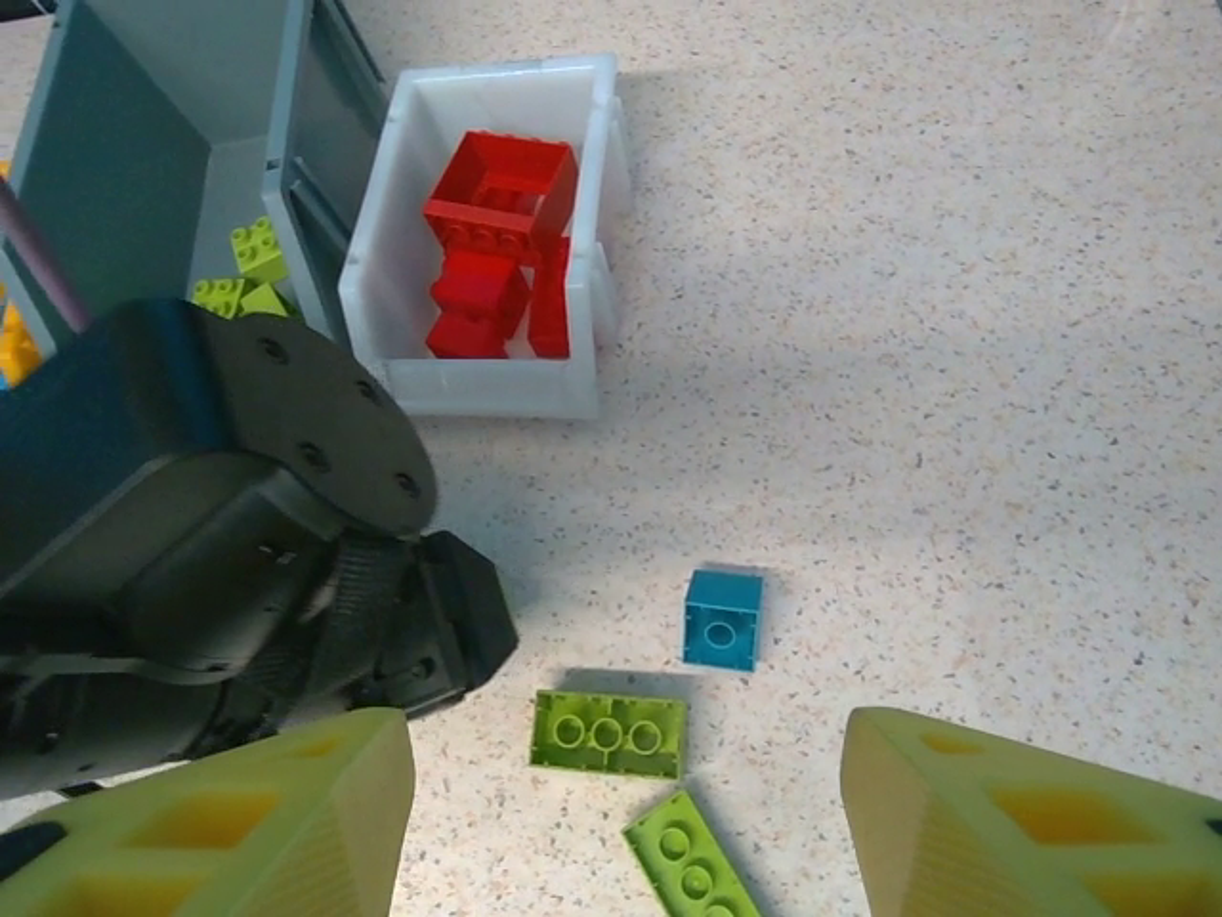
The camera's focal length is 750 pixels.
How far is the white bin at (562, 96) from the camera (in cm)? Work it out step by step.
Real span ≈ 18.6 cm
Edges: (479, 415), (489, 66)
Span in the image = √((489 − 479)² + (415 − 66)²) = 349 px
Distance from the camera = focal length × real span / span in the image = 750 × 18.6 / 349 = 40.0 cm
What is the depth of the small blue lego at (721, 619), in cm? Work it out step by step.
Real span ≈ 4.0 cm
Edges: (717, 664), (726, 571)
Span in the image = √((726 − 717)² + (664 − 571)²) = 93 px
Distance from the camera = focal length × real span / span in the image = 750 × 4.0 / 93 = 32.3 cm
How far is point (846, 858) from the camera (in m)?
0.30
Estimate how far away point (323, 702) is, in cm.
21.2
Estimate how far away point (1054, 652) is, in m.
0.31
